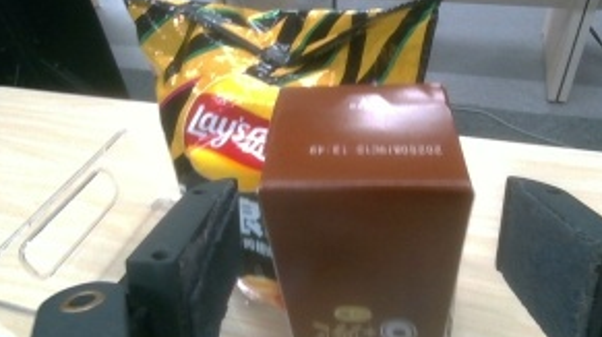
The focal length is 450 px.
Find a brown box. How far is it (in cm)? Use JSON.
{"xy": [365, 193], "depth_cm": 10.8}
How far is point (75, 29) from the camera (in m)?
1.252
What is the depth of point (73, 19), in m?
1.228
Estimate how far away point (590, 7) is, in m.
1.304
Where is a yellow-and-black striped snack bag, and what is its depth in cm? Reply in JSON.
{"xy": [228, 52], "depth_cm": 20.2}
